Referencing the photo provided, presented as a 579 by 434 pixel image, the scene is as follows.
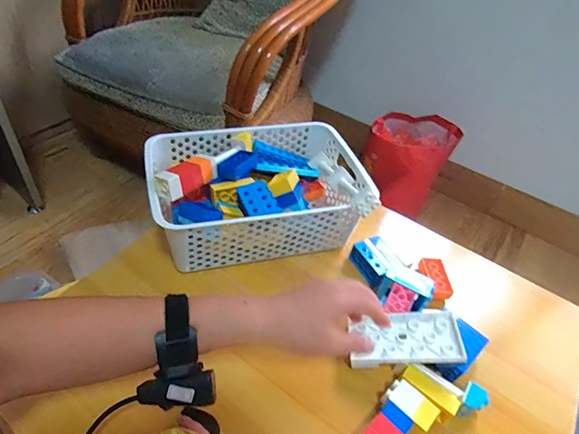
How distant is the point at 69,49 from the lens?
1117 millimetres

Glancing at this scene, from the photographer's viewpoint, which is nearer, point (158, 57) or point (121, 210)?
point (158, 57)

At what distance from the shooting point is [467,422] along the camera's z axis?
0.472 meters

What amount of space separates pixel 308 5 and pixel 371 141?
0.512 m

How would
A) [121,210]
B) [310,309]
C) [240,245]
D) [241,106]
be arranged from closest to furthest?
1. [310,309]
2. [240,245]
3. [241,106]
4. [121,210]

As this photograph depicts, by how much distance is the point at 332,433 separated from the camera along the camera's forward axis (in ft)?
1.424

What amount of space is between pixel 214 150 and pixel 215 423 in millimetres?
407

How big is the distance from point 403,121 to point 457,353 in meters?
1.123

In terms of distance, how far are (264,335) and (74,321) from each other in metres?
0.168

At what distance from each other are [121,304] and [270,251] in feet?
0.866

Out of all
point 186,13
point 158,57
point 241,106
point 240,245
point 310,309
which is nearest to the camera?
point 310,309

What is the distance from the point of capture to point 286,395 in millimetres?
449

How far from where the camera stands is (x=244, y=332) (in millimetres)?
368

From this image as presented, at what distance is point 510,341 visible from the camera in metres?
0.586

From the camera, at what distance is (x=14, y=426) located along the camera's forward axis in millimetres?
399

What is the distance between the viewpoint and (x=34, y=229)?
46.03 inches

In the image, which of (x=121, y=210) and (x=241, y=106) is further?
(x=121, y=210)

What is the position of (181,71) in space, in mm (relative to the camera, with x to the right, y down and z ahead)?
(-313, -419, 1112)

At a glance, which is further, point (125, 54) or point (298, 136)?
point (125, 54)

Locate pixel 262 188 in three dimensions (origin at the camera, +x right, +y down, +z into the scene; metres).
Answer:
(-0.038, -0.040, 0.544)

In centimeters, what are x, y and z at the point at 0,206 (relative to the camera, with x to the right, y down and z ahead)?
(-90.6, -3.4, 116.7)

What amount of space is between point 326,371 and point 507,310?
0.323 meters

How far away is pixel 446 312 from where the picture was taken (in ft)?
1.679
